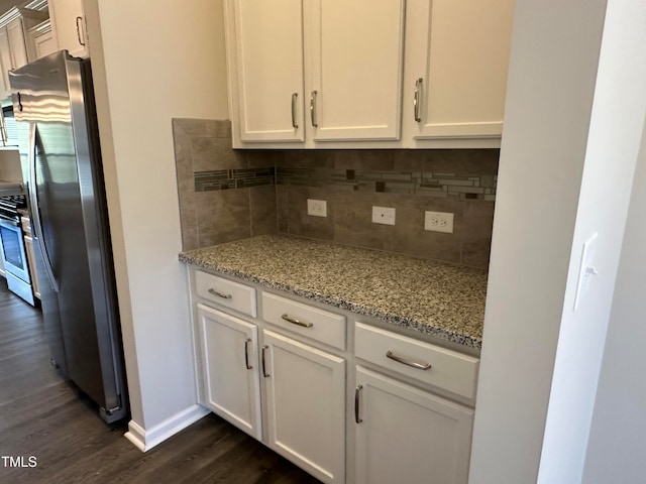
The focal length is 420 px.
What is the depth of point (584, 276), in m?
0.85
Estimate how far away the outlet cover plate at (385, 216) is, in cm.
196.0
